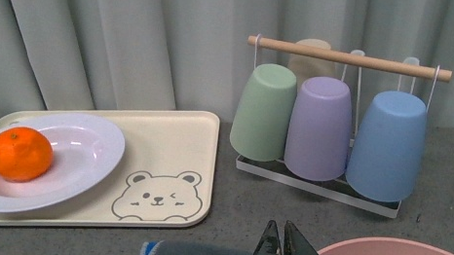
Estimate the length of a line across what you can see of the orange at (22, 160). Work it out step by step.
Real size ≈ 7.5 cm
Edges: (16, 128), (27, 181)
Size in the image = √((27 − 16)² + (181 − 128)²) = 54 px
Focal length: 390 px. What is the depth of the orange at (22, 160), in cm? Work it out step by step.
Depth = focal length × real size ÷ size in the image = 390 × 7.5 ÷ 54 = 54.2 cm
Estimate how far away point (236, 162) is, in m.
0.56
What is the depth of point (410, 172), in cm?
40.9
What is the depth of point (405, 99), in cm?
39.9
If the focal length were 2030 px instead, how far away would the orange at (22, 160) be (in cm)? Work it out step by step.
Depth = focal length × real size ÷ size in the image = 2030 × 7.5 ÷ 54 = 281.9 cm
